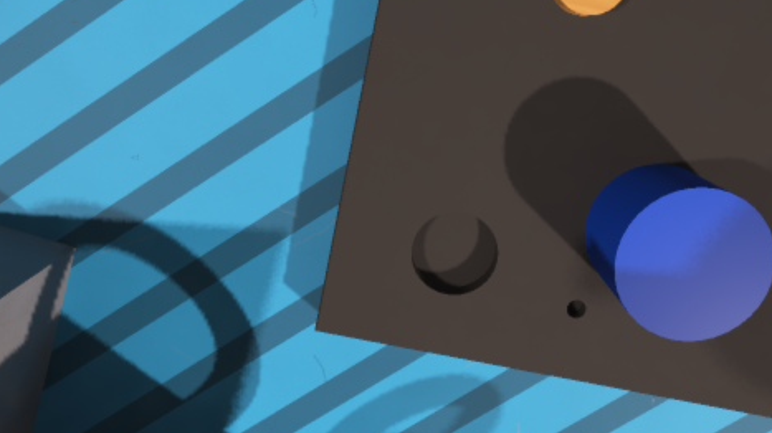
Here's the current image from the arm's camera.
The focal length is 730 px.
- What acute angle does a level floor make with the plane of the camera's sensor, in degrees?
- About 15°.
